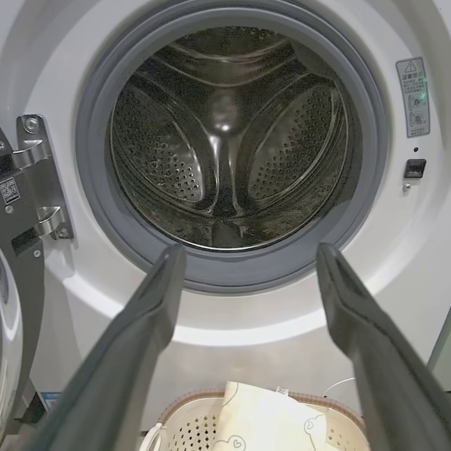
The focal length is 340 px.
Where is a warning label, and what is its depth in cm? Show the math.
Pixel: (412, 72)
Endpoints: (409, 59), (421, 135)
Span in the image = √((421 - 409)² + (135 - 59)²) = 77 px
Actual span ≈ 8.0 cm
Distance from the camera = focal length × actual span / span in the image = 340 × 8.0 / 77 = 35.3 cm
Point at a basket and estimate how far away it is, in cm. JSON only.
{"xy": [180, 438], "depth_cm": 48.7}
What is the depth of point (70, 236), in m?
0.40
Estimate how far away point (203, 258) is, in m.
0.47
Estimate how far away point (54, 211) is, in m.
0.37
